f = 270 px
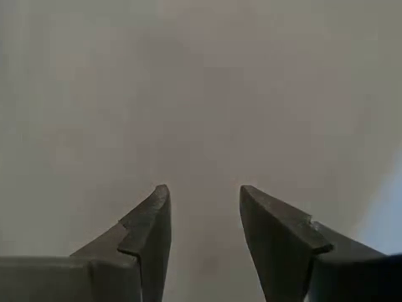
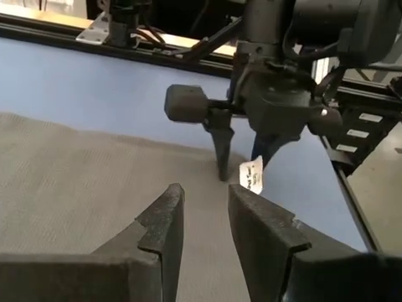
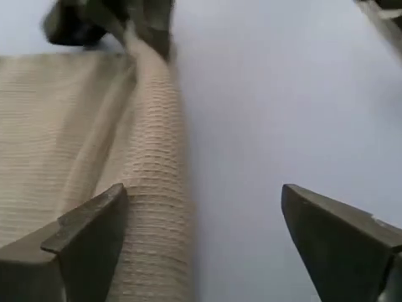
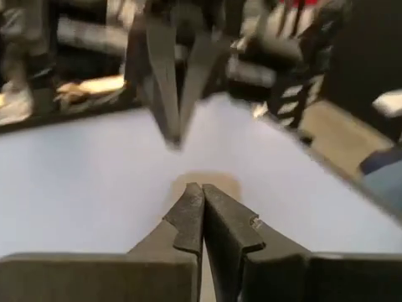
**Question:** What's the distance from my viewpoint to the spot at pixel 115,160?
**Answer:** Maybe 399 millimetres.

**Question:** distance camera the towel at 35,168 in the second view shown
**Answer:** Approximately 294 millimetres.

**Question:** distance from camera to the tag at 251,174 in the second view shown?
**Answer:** The camera is 330 millimetres from the tag at 251,174 in the second view shown.

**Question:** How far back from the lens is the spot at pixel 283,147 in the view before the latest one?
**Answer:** I'd say 185 millimetres.

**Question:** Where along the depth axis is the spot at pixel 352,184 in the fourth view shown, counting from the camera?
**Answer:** 380 millimetres.

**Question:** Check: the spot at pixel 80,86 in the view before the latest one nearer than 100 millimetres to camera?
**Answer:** No

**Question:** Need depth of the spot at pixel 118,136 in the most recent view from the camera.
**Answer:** The depth is 455 millimetres.

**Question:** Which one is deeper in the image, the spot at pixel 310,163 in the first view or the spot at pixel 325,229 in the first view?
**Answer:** My answer is the spot at pixel 310,163 in the first view.

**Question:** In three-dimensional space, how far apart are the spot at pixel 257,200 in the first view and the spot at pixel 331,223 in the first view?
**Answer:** 90 millimetres or so.

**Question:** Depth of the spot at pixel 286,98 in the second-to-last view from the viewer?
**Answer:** Its depth is about 223 millimetres.

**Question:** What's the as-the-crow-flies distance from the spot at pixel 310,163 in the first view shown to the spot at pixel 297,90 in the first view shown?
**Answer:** Around 40 millimetres.

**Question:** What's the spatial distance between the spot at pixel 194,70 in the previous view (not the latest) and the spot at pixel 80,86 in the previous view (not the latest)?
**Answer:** Straight line: 103 millimetres.

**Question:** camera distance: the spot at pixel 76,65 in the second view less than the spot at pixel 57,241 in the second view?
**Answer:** No

